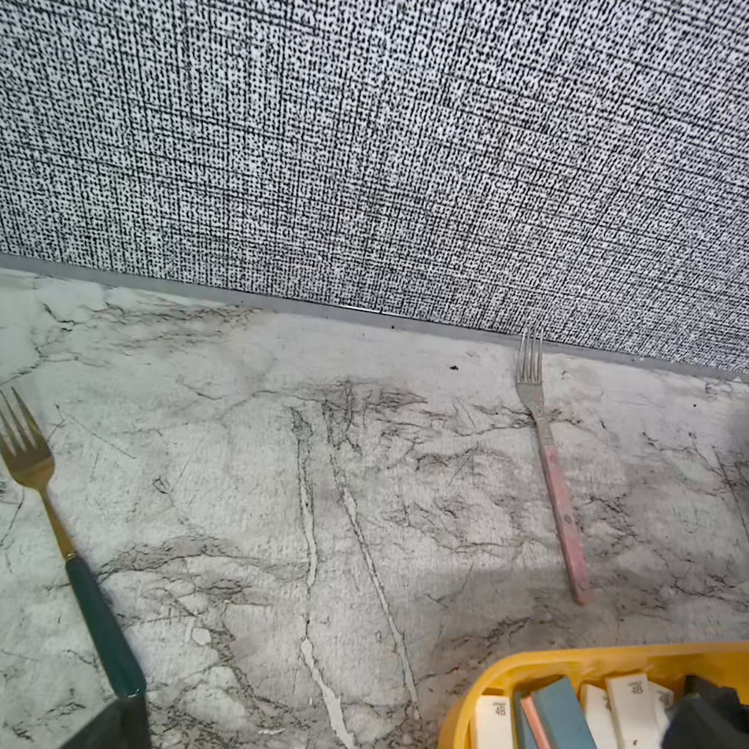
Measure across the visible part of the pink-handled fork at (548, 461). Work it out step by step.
True size ≈ 21.6 cm
Endpoints: (522, 333), (579, 604)
Size in pixels = √((579 − 522)² + (604 − 333)²) = 277 px
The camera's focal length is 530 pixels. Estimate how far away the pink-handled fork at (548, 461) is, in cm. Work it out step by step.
Distance from the camera = focal length × true size ÷ size in pixels = 530 × 21.6 ÷ 277 = 41.3 cm
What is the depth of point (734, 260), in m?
0.449
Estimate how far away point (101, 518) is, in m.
0.316
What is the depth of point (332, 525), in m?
0.351
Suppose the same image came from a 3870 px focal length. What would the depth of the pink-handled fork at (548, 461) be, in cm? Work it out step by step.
Distance from the camera = focal length × true size ÷ size in pixels = 3870 × 21.6 ÷ 277 = 301.8 cm
